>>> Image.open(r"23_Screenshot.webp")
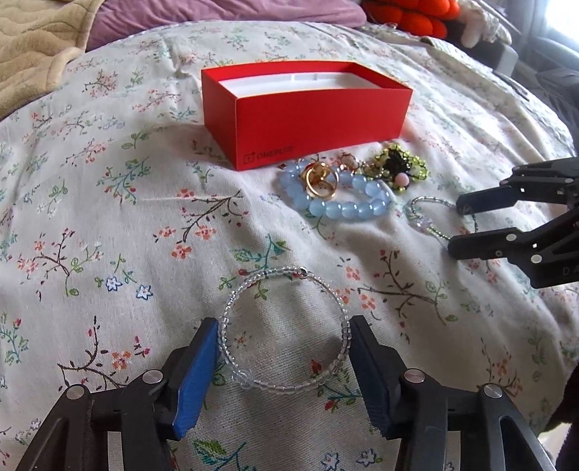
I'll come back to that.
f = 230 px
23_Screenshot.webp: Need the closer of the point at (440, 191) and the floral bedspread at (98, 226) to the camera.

The floral bedspread at (98, 226) is the nearer one.

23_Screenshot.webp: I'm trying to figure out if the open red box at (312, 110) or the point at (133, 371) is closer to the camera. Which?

The point at (133, 371) is the nearer one.

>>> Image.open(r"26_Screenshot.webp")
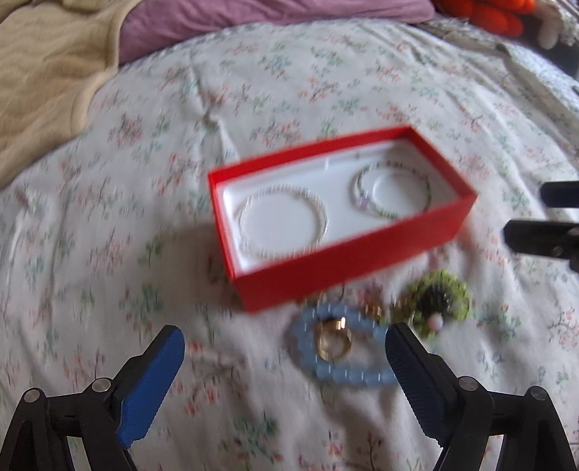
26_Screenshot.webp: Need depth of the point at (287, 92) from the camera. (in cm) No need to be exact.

Somewhere near 33 centimetres.

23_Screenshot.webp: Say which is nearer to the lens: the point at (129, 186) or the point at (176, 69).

The point at (129, 186), by the look of it.

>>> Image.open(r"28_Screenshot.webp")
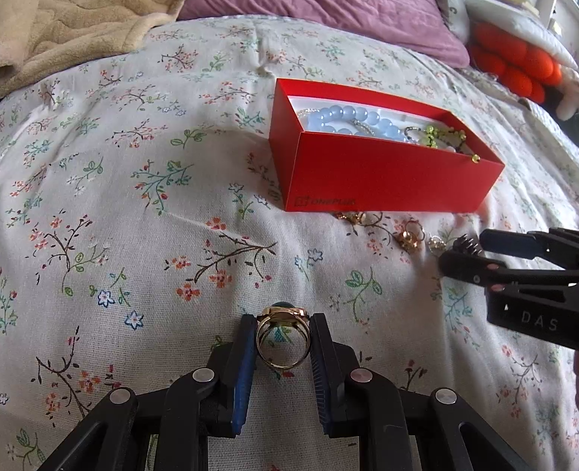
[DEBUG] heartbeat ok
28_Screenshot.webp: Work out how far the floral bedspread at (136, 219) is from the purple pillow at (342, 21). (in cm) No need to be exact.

Straight line: 66 centimetres.

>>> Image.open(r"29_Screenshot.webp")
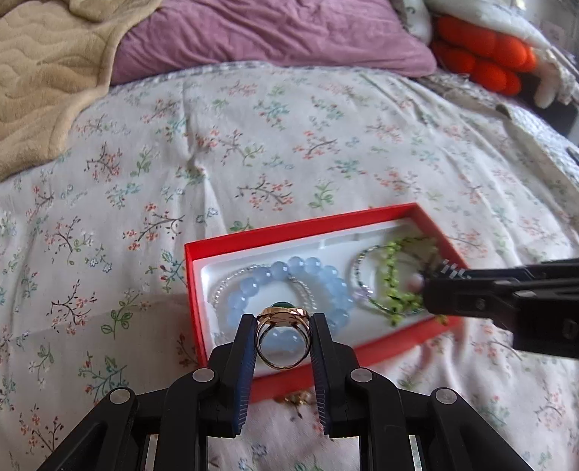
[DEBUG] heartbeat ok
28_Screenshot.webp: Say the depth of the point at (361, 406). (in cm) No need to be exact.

6 centimetres from the camera.

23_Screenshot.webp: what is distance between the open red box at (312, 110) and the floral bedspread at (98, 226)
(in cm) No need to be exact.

About 17 centimetres apart.

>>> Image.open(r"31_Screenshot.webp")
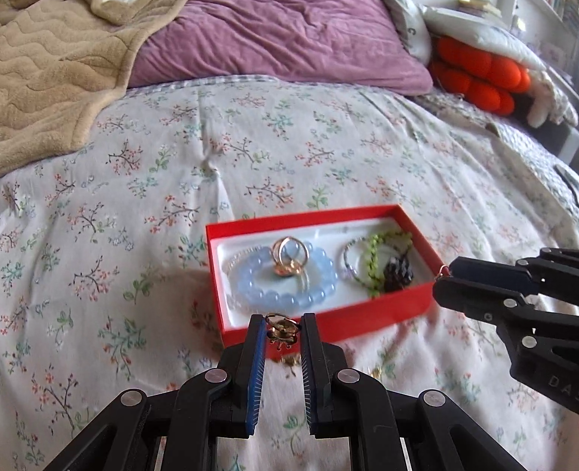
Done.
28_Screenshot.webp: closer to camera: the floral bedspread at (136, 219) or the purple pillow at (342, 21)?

The nearer one is the floral bedspread.

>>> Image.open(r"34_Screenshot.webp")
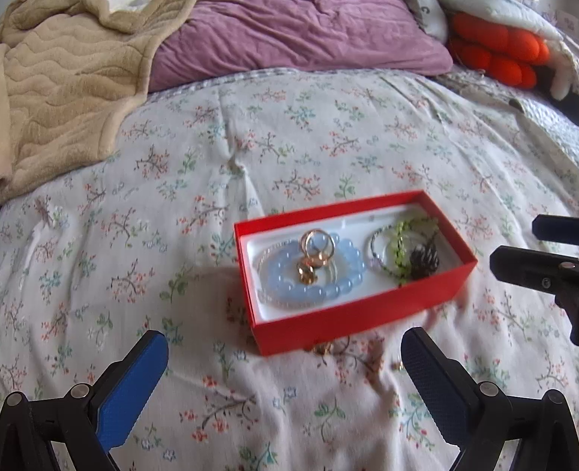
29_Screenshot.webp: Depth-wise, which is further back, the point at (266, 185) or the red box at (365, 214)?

The point at (266, 185) lies farther out.

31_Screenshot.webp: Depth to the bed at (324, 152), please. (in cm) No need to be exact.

38 centimetres, roughly.

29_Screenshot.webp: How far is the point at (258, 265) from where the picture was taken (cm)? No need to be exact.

Depth: 18 centimetres.

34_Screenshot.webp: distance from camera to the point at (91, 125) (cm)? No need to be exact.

I'd say 38 centimetres.

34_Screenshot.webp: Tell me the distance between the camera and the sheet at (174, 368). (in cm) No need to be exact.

Depth: 18 centimetres.

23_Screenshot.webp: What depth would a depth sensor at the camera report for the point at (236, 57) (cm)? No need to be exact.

Maybe 36 centimetres.

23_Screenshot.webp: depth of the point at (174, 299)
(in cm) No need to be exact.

About 13 centimetres.

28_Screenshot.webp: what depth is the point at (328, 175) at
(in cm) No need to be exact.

Approximately 16 centimetres.

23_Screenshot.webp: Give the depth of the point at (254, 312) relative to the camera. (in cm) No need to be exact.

The depth is 13 centimetres.

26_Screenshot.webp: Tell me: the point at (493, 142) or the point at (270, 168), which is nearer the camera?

The point at (270, 168) sits closer.

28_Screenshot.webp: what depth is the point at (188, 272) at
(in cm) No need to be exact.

The point at (188, 272) sits about 13 centimetres away.

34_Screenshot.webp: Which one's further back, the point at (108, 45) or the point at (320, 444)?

My answer is the point at (108, 45).

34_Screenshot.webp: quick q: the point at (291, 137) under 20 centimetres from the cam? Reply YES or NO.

NO

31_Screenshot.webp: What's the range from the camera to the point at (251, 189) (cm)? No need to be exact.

About 31 centimetres from the camera.

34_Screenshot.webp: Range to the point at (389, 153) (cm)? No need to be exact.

About 36 centimetres from the camera.

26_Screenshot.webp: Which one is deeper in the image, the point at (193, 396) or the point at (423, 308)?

The point at (423, 308), it's more distant.

